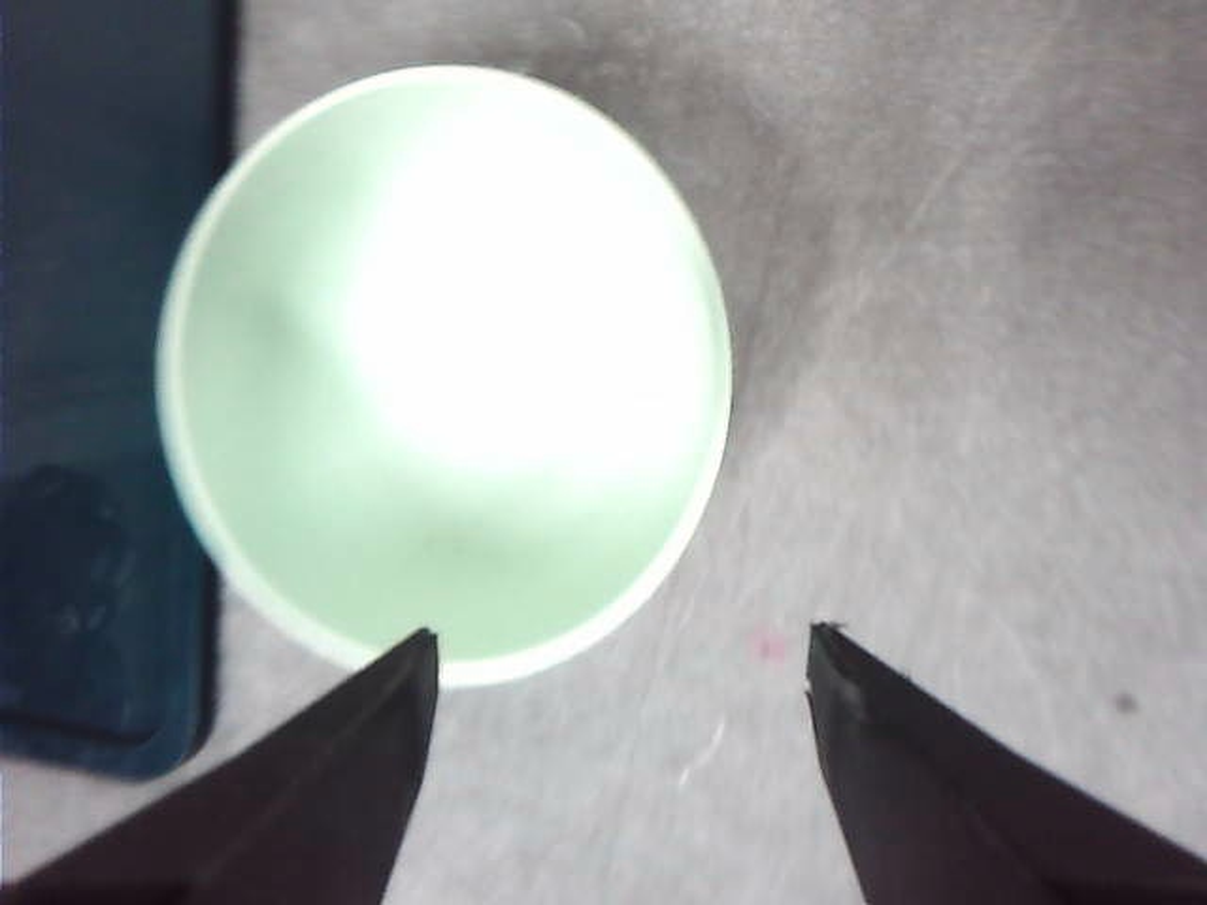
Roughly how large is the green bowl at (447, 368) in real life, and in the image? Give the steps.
Actual span ≈ 14.2 cm
Edges: (445, 68), (445, 683)
Span in the image = 683 − 68 = 615 px
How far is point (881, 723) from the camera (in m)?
0.095
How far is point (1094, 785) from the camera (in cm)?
22.1
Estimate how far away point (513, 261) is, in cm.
24.4
